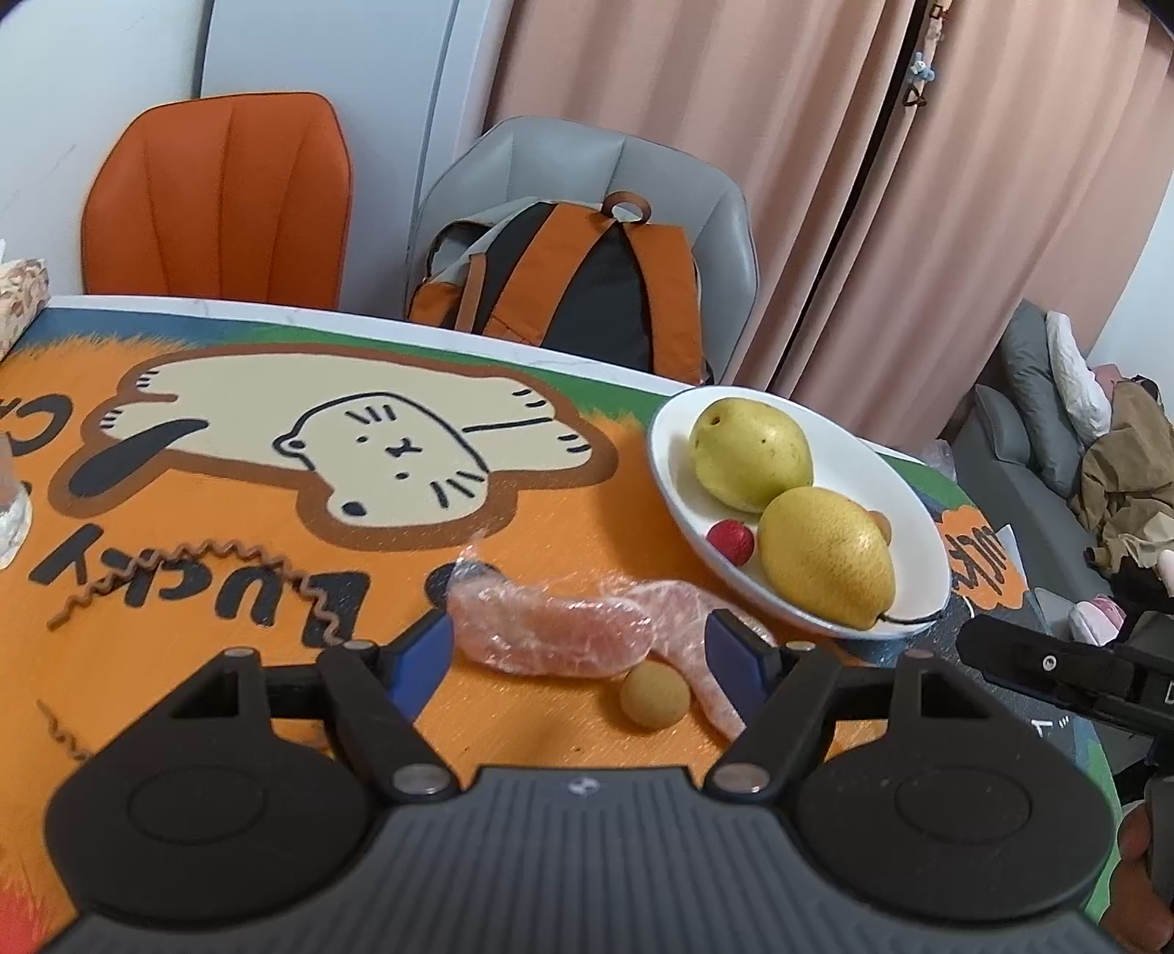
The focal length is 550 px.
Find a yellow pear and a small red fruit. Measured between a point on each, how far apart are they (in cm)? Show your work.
Yellow pear: pixel (821, 548), depth ≈ 23.3 cm
Small red fruit: pixel (731, 538), depth ≈ 26.6 cm
Gap across the image ≈ 3.5 cm
Depth gap = 26.6 - 23.3 = 3.3 cm
Distance = √(gap across the image² + depth gap²) = √(3.5² + 3.3²) = 4.8 cm
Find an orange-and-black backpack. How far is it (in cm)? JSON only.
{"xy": [601, 282], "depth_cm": 61.5}
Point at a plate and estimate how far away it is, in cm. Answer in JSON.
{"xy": [850, 468], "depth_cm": 35.4}
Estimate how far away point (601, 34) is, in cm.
97.7
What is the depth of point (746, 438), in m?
0.28
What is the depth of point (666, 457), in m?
0.29
